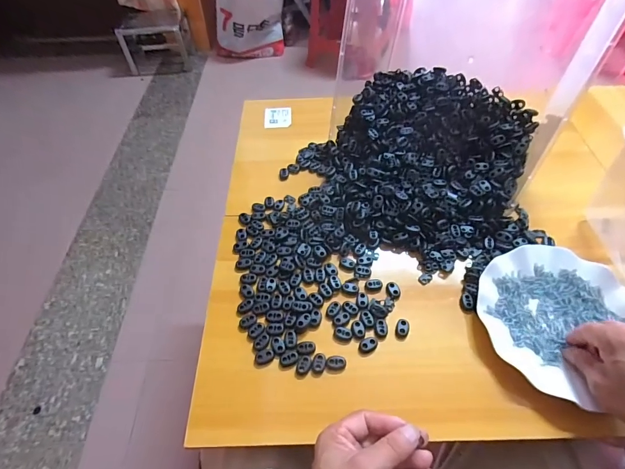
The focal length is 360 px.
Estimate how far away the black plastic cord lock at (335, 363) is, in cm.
39.6
